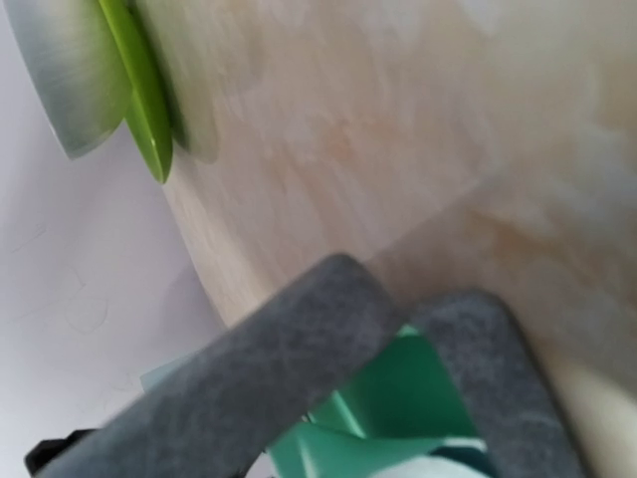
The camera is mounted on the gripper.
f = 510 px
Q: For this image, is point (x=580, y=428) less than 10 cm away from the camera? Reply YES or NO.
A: YES.
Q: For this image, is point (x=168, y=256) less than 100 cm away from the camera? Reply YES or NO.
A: YES.
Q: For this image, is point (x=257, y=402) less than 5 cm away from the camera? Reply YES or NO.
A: NO.
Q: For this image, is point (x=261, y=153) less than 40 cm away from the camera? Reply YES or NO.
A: YES.
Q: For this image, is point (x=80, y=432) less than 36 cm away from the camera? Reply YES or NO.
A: YES.
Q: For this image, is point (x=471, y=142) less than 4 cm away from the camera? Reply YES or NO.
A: NO.
